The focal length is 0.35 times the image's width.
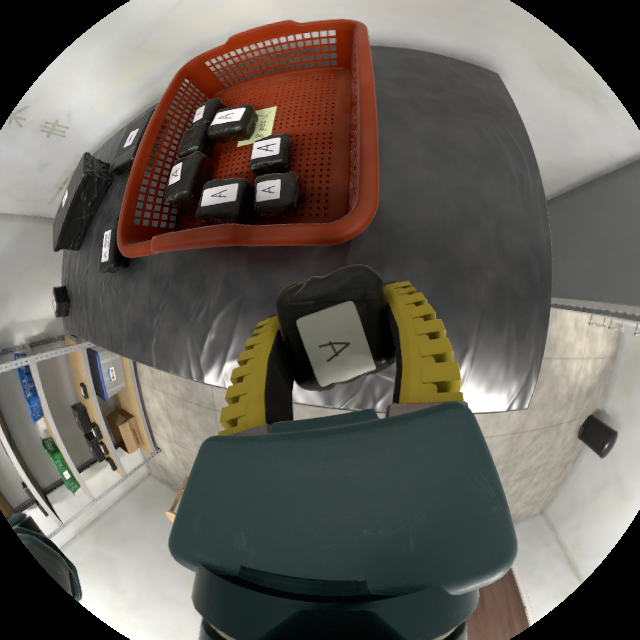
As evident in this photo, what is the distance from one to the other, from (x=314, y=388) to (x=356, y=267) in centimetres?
6.8

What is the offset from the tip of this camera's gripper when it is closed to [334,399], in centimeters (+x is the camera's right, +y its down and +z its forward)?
(0.9, 10.4, 14.3)

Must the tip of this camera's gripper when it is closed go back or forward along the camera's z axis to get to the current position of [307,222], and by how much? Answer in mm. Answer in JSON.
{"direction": "forward", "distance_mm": 115}

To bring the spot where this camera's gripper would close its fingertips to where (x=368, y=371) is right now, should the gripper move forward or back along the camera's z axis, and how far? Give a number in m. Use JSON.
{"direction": "back", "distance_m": 0.025}

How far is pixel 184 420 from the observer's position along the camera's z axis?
1309mm

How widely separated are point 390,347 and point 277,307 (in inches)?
2.49

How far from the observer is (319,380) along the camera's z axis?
11.6 cm

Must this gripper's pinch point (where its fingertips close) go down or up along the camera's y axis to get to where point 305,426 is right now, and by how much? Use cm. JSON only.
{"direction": "down", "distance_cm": 2.9}

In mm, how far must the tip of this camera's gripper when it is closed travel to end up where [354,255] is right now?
142

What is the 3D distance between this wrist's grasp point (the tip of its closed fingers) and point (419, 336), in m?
0.07

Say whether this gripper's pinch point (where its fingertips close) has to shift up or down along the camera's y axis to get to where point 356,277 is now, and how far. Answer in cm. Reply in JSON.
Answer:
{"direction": "up", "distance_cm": 2.2}

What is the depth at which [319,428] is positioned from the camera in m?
0.05

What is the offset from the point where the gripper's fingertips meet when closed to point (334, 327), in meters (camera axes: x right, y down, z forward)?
(-0.003, 0.003, -0.029)

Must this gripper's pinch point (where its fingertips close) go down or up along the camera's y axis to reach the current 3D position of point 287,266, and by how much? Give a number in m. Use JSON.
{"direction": "up", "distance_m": 0.067}

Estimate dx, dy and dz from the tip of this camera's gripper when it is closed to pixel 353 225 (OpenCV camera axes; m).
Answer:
(0.014, -0.069, 0.010)

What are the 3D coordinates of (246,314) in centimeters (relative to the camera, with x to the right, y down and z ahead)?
(-9.8, -0.7, 28.9)

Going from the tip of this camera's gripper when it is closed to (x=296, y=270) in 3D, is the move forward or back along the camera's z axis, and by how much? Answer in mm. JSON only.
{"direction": "forward", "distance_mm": 131}

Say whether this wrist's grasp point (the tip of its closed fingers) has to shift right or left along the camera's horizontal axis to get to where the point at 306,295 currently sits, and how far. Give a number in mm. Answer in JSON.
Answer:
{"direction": "left", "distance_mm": 17}

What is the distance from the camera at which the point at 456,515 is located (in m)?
0.02

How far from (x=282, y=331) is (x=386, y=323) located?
0.06 meters
